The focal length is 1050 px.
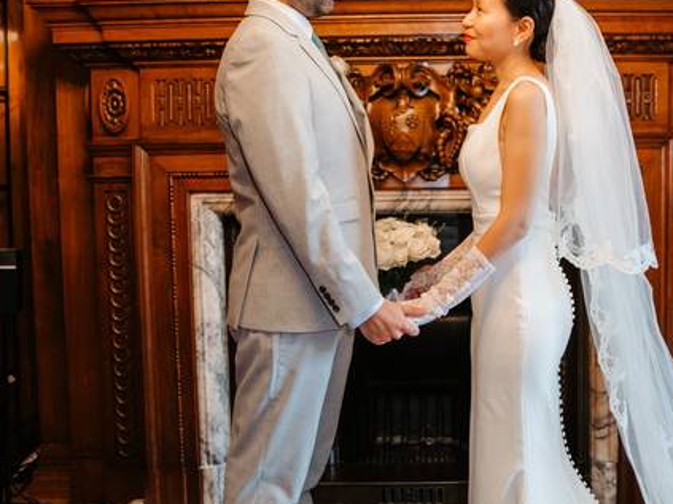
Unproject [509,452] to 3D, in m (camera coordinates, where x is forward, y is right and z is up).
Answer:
(2.72, 0.45, -0.52)

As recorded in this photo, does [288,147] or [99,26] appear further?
[99,26]

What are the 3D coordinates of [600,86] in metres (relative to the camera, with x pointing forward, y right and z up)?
(2.72, 0.70, 0.44)

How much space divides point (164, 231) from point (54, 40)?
792 mm

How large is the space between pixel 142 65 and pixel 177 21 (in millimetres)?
252

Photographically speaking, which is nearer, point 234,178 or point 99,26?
point 234,178

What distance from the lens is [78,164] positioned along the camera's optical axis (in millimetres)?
4255

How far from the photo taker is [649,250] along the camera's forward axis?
278 cm

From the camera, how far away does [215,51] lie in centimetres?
384

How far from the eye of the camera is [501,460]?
2733mm

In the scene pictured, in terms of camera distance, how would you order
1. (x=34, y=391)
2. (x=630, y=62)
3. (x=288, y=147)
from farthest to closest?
(x=34, y=391) → (x=630, y=62) → (x=288, y=147)

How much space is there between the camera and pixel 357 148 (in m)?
2.76

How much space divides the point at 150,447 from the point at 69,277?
0.76m

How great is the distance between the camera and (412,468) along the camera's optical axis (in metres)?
4.06

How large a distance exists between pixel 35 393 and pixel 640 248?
3.13 meters

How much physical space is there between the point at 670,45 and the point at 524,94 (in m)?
1.31

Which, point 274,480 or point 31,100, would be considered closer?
point 274,480

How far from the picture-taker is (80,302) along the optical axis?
4.26 meters

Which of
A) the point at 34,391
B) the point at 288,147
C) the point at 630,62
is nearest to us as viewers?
the point at 288,147

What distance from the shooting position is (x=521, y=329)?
2721 millimetres

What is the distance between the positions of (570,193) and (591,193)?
0.08m

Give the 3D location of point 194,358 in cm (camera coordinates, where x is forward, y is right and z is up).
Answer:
(397, -52, -39)

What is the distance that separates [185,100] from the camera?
3.94m
